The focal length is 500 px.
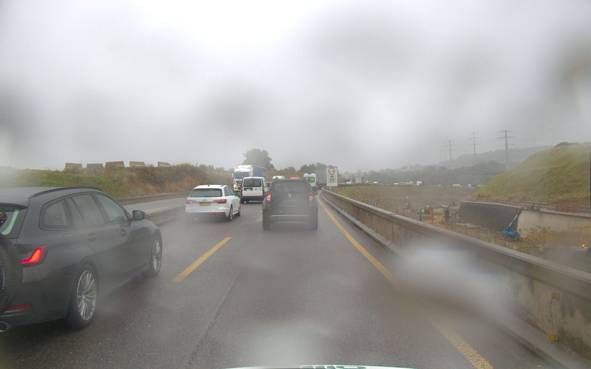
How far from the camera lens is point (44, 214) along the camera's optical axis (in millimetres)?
4748

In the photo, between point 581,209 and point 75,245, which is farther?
point 581,209

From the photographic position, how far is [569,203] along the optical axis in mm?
71443

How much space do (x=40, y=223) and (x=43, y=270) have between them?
39 cm

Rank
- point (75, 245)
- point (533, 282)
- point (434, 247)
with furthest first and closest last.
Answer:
1. point (434, 247)
2. point (75, 245)
3. point (533, 282)

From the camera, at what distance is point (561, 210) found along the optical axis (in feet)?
244

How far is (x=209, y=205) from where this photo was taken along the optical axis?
1873 cm

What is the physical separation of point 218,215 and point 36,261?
1445 cm

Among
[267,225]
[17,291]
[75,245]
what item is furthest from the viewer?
[267,225]

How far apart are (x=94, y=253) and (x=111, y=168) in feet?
194

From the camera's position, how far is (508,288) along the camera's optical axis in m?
5.09

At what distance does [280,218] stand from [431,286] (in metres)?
8.55

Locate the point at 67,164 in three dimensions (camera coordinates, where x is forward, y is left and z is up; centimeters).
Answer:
(5796, 2718, 193)

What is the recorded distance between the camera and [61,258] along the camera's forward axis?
14.8ft

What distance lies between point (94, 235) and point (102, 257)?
27cm

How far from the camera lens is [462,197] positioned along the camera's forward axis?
7118 millimetres

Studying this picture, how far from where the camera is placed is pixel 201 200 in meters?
18.8

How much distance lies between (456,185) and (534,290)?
2.65 metres

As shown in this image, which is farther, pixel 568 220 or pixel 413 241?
pixel 568 220

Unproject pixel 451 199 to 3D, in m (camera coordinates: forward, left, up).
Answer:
(8.59, -2.62, -0.29)

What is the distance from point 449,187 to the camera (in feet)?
23.5

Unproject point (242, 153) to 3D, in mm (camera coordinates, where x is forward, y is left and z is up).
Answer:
(15251, 1766, 810)

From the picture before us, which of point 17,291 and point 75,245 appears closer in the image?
point 17,291
